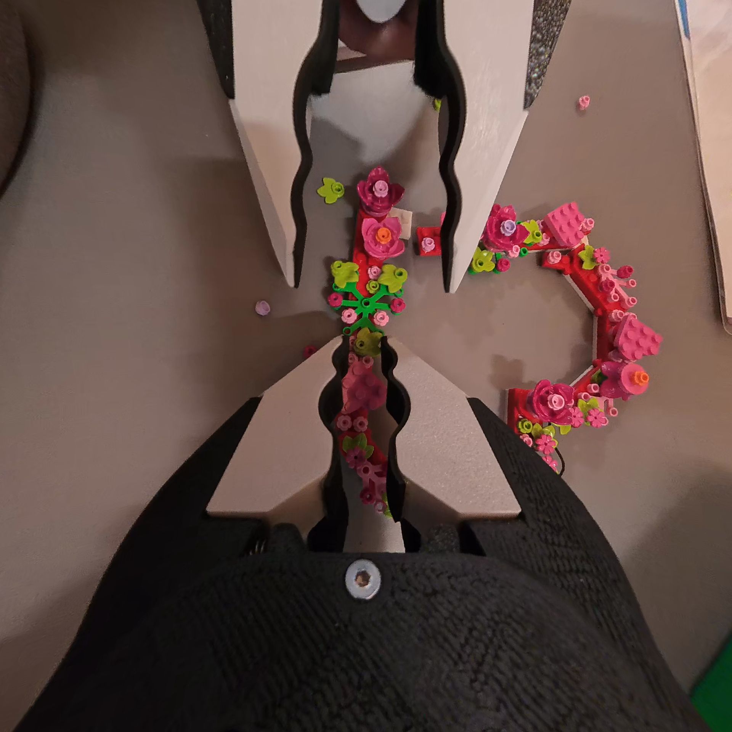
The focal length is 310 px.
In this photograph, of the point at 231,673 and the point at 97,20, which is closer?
the point at 231,673

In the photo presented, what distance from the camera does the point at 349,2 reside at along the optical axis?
113 mm

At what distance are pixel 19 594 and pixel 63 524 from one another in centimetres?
3.1

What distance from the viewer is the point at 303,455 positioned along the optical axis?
3.02 inches

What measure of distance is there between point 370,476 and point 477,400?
0.074 m

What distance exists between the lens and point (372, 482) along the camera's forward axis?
0.482ft

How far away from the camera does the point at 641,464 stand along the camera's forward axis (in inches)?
7.15

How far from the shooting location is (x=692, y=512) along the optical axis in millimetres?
182

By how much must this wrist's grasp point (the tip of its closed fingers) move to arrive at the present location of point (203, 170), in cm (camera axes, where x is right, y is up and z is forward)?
(-9.0, 9.5, 1.8)

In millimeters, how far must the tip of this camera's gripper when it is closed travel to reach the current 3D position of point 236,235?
93

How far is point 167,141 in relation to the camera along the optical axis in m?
0.170

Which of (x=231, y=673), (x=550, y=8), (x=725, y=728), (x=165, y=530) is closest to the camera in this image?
(x=231, y=673)

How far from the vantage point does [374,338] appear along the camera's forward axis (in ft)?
0.498

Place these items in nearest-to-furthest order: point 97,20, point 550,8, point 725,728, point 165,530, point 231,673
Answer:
point 231,673, point 165,530, point 550,8, point 725,728, point 97,20

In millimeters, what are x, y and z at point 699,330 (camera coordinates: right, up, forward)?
(218, 23, 201)

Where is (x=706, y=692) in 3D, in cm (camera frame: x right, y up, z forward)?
(17.7, -16.9, 15.9)

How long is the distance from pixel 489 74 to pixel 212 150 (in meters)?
0.152

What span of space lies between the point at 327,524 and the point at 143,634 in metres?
0.117

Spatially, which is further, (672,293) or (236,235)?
(672,293)

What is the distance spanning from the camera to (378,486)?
5.77 inches

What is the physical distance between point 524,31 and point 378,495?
17.1cm

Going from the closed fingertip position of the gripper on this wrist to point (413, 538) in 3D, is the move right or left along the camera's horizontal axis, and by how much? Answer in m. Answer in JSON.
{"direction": "right", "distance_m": 0.025}

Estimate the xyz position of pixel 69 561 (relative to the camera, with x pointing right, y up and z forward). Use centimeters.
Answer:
(-13.2, -8.7, 13.7)

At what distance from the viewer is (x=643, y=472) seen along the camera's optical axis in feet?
0.594

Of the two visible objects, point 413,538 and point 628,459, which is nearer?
point 413,538

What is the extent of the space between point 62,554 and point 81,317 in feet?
0.359

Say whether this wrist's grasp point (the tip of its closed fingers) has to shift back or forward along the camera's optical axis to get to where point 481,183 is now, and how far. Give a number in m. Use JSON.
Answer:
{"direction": "back", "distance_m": 0.046}
